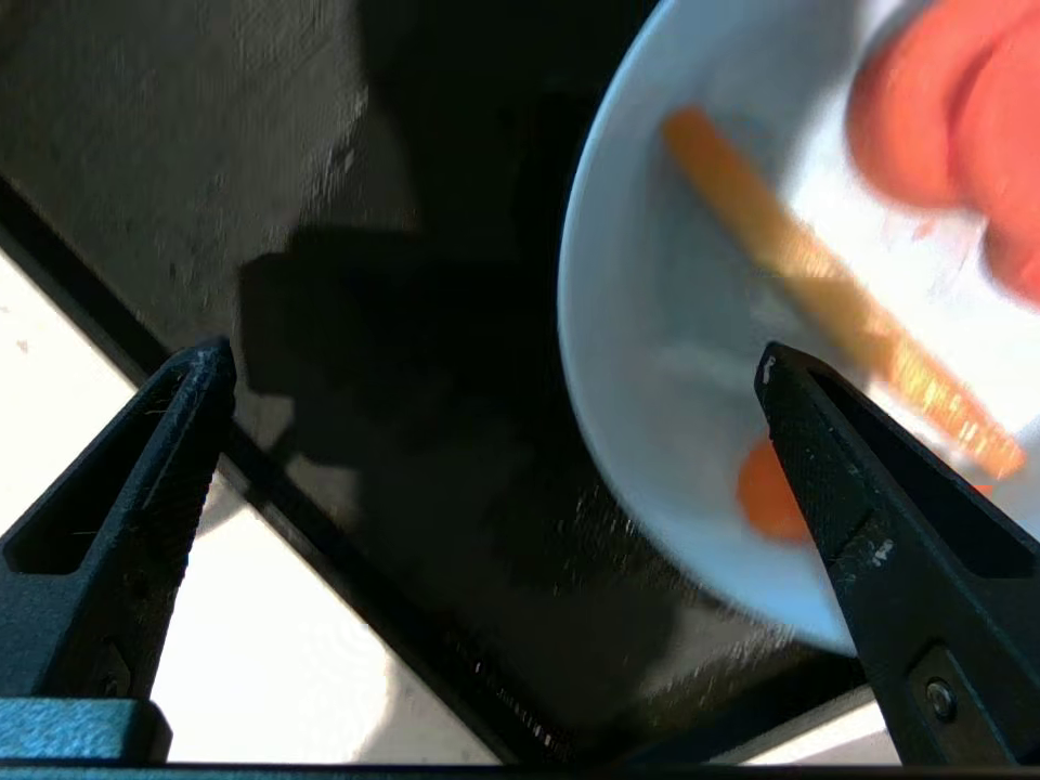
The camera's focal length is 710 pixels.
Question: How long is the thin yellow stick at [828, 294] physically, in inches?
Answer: 3.9 in, roughly.

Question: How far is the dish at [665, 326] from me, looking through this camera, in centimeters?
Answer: That's 14.4 cm.

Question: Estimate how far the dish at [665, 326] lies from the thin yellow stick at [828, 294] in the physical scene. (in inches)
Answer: Close to 1.2 in.

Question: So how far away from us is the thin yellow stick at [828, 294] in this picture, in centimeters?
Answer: Around 13.5 cm.

